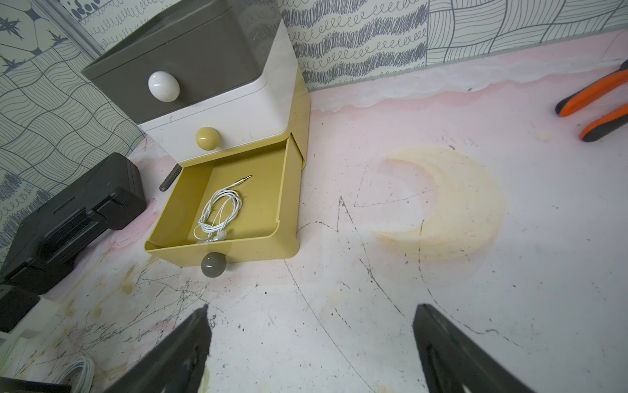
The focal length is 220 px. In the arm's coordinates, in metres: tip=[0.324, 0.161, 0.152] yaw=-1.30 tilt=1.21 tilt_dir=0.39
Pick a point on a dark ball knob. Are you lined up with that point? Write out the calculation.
Dark ball knob: at (214, 261)
Where the gripper would land if it went straight down: (361, 360)
Gap right in the image: about -0.155 m
Gap up in the image: about 0.091 m
Image right, in the arm's axes = (cos(yaw), sin(yaw)) = (cos(-1.30), sin(-1.30)) = (0.267, -0.964)
Image up, in the arm's axes = (-sin(yaw), cos(yaw)) = (0.964, 0.267)
Move = gap right * image right + gap up * image up = -0.155 * (0.267, -0.964) + 0.091 * (0.964, 0.267) = (0.046, 0.174) m
Target = tip + move = (0.324, 0.161) + (0.046, 0.174) = (0.370, 0.335) m
Length of the move = sqrt(0.046^2 + 0.174^2) = 0.180 m
Lined up (within 0.02 m)? 0.180 >= 0.02, so no
